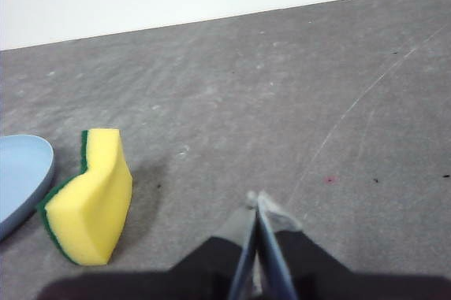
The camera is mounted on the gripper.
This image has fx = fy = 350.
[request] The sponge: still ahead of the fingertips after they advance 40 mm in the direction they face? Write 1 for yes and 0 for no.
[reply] 1
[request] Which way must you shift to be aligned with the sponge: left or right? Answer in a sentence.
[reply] The answer is left.
